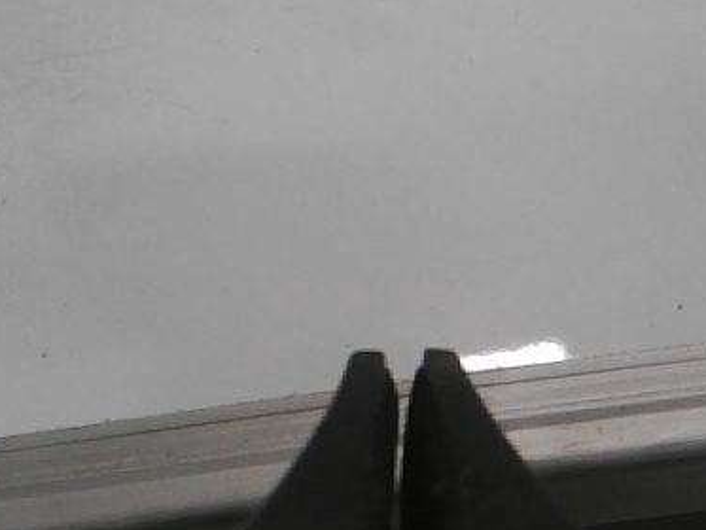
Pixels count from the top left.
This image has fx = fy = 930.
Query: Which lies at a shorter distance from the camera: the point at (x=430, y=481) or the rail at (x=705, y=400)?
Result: point at (x=430, y=481)
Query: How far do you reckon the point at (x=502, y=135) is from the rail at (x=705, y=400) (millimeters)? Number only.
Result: 62
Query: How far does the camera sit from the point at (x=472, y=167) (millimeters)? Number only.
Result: 182
